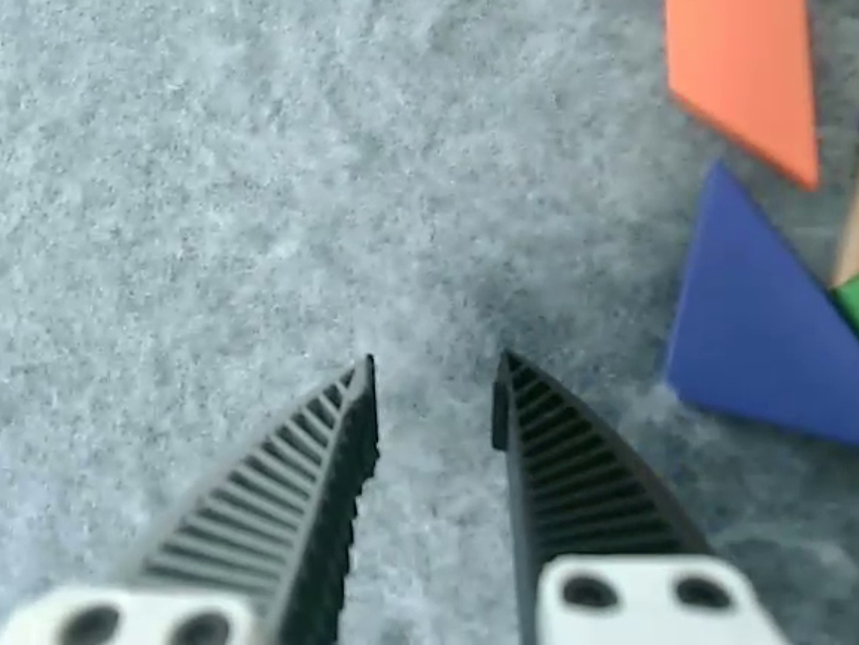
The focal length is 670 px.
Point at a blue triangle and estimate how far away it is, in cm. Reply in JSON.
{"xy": [762, 350], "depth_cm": 12.2}
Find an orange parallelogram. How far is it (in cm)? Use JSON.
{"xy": [737, 5], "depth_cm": 13.2}
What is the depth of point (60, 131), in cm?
20.3
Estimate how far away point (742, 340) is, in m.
0.123
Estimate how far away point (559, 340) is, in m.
0.142
